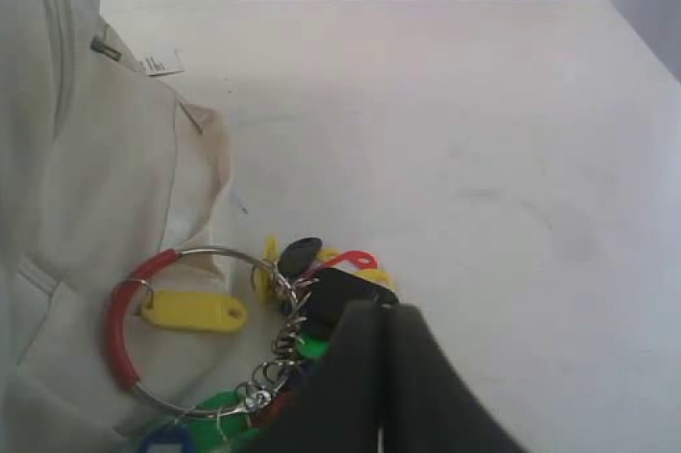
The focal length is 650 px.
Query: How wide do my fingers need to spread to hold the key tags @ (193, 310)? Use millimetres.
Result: ~19 mm
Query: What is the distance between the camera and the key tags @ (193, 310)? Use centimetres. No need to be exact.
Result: ~32 cm
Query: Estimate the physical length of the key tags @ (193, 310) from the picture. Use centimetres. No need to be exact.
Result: ~5 cm
